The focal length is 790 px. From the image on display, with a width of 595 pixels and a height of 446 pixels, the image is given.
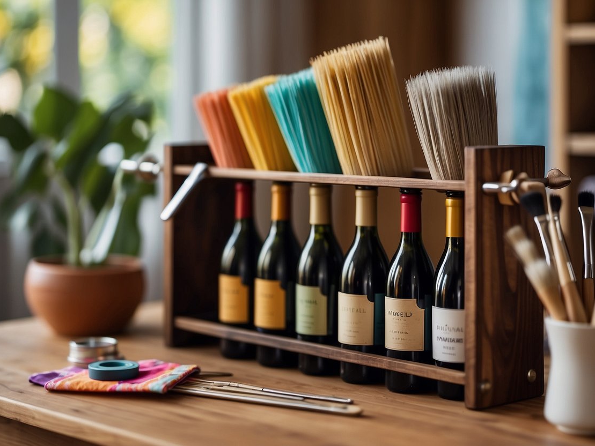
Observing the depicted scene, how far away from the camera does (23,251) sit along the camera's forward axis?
2.26m

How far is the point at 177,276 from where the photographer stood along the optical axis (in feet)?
4.41

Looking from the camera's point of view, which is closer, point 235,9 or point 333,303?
point 333,303

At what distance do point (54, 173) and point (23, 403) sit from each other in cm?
71

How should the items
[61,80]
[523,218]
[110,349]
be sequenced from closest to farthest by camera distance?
[523,218] < [110,349] < [61,80]

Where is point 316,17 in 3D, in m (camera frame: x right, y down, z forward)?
(0.07, -0.72, 2.79)

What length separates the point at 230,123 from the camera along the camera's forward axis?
4.10ft

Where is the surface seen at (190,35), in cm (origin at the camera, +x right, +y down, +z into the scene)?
(-34, -60, 252)

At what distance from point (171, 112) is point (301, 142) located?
153 cm

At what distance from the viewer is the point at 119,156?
2258 millimetres

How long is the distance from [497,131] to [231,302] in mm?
490

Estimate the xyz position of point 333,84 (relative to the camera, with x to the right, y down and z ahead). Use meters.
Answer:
(0.05, -0.19, 1.07)

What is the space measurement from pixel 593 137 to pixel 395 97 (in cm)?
136

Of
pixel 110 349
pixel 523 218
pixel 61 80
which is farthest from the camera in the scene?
pixel 61 80

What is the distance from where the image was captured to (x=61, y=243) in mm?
2002

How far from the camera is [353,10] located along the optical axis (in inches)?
113

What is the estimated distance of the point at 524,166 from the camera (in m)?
0.97

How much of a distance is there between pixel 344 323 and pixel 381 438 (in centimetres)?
23

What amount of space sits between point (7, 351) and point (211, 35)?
1.46 metres

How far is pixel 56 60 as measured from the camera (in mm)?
2289

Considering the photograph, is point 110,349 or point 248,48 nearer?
point 110,349

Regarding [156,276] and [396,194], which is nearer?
[396,194]

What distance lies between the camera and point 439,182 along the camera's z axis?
0.96m
